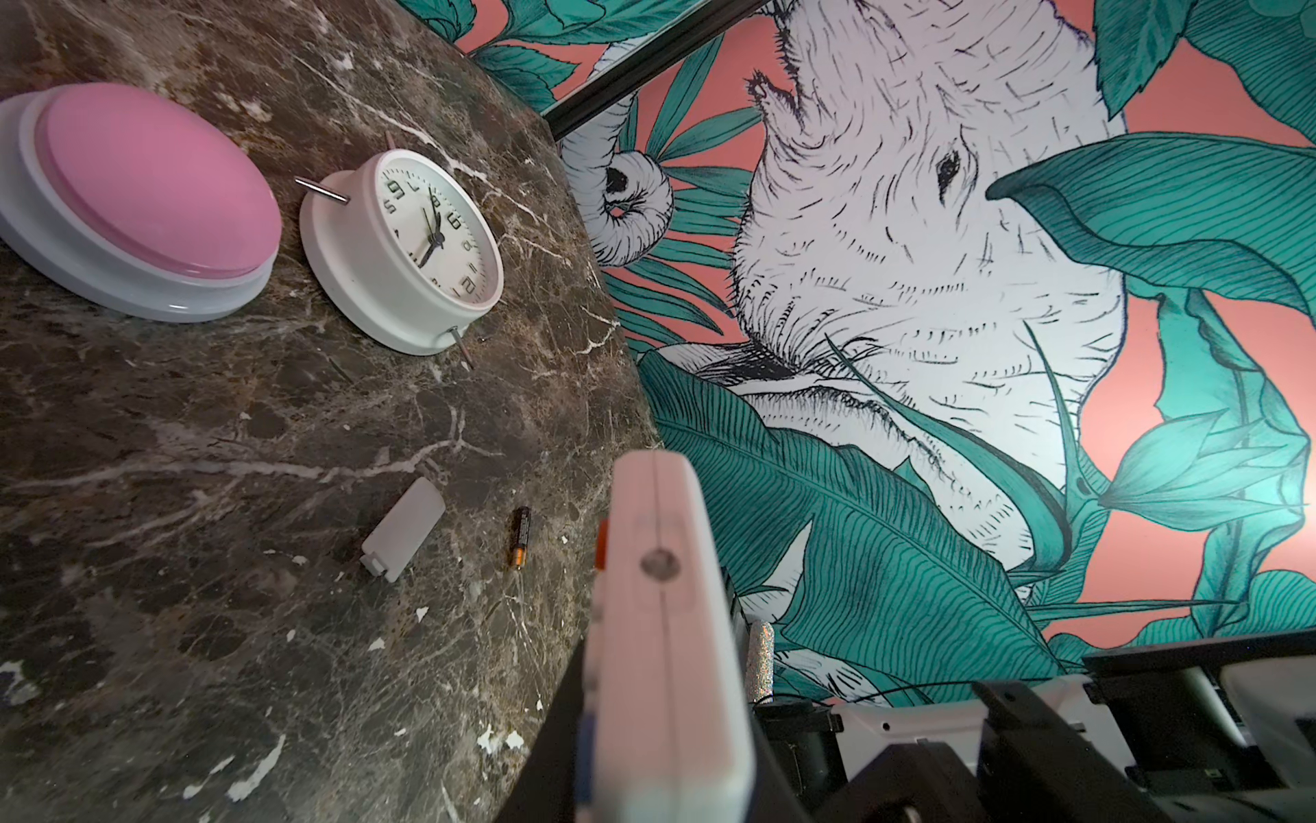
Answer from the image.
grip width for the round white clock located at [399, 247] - 0.12 m
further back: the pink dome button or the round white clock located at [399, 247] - The round white clock
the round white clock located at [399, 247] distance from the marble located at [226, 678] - 0.19 m
